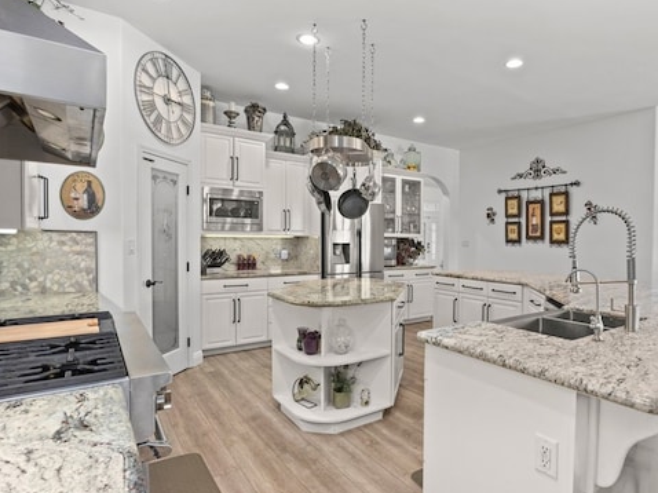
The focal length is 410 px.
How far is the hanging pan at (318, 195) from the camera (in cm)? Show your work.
Edge pixels: (309, 176), (329, 214)
Real span ≈ 41.0 cm
Span in pixels = √((329 − 309)² + (214 − 176)²) = 43 px
Depth = focal length × real span / span in pixels = 410 × 41.0 / 43 = 390.9 cm
